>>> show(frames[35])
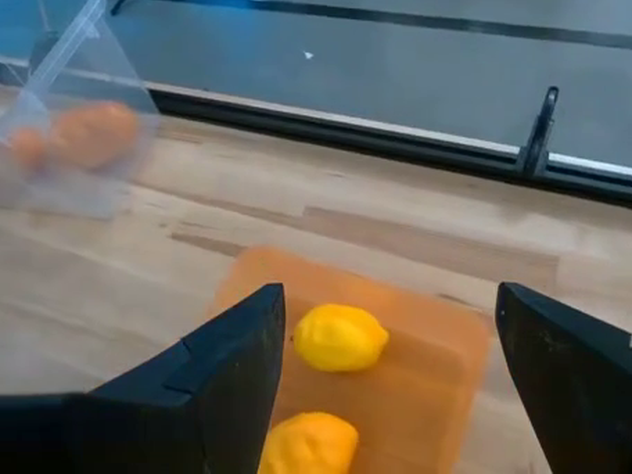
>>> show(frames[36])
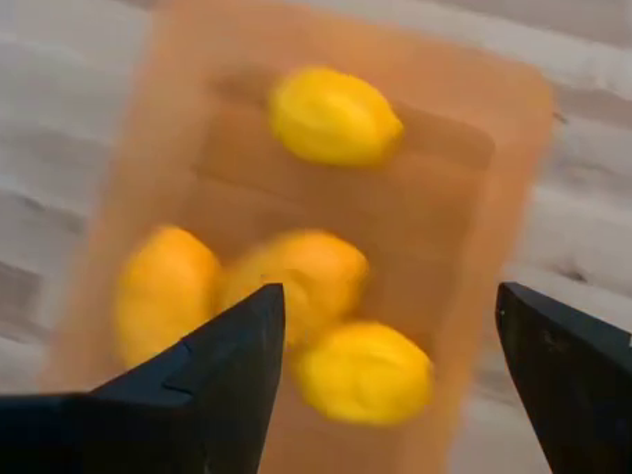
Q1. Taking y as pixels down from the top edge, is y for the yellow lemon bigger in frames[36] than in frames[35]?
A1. No.

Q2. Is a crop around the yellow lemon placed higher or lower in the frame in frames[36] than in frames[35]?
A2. Higher.

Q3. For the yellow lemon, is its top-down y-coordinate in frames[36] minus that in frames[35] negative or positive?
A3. Negative.

